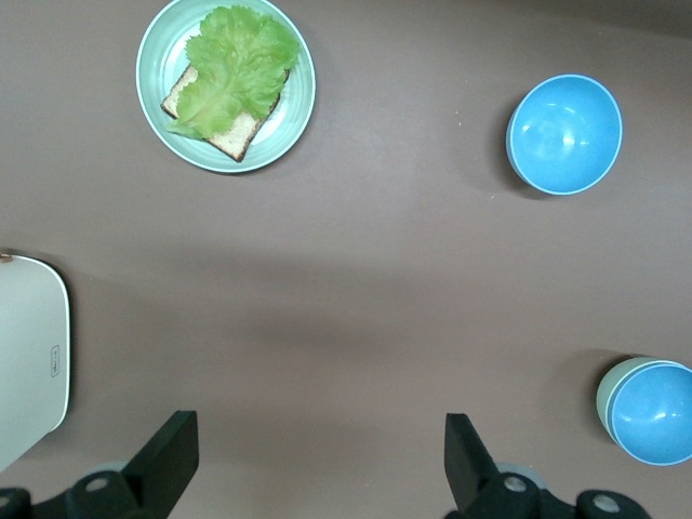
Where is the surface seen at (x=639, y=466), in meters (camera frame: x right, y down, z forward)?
(0.436, 0.304, 0.624)

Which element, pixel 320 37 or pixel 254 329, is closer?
pixel 320 37

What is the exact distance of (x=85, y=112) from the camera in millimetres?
491

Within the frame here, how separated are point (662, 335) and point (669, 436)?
0.446 feet

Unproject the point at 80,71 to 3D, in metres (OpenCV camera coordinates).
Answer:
(-0.313, -0.224, 0.483)

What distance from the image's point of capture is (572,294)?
56.9 cm

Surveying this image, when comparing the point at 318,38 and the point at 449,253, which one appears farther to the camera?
the point at 449,253

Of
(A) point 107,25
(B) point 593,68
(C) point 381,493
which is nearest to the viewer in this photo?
(A) point 107,25

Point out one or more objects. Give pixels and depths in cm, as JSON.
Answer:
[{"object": "green bowl", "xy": [602, 402], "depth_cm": 55.9}]

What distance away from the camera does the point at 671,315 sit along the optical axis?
58.4 cm

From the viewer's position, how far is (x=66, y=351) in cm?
51.9

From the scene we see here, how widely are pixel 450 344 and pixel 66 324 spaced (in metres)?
0.491

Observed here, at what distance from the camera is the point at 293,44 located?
0.471 m

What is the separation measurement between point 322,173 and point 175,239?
0.202m

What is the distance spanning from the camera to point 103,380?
1.801 ft

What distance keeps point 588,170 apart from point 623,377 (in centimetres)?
27.5

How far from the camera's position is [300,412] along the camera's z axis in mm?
572

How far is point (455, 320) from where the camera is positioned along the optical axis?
0.564 m
